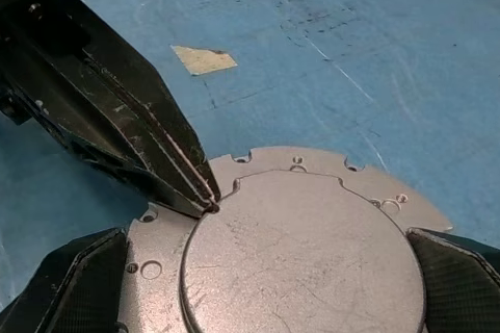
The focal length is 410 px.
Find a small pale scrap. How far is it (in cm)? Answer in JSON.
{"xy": [202, 59], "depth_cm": 21.0}
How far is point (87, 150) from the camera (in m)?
0.107
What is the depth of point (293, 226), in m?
0.093
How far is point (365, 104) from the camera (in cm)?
19.0
